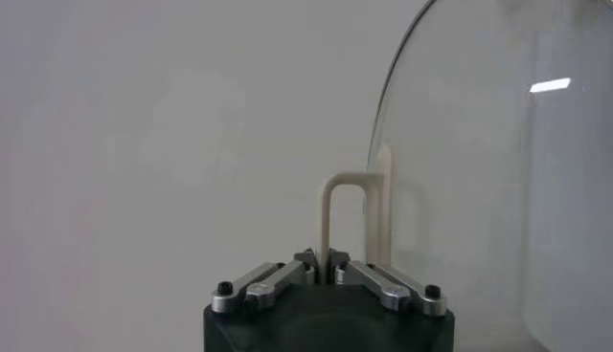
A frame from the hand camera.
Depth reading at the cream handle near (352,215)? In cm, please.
53.3 centimetres
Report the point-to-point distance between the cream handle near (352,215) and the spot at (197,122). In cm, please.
30.6 centimetres
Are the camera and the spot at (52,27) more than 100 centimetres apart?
No
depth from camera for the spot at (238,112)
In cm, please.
53.2 centimetres
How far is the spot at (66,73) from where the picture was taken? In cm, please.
53.7 centimetres
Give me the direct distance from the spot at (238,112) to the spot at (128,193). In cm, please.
23.6 centimetres
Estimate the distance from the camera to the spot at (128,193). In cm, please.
54.0 centimetres
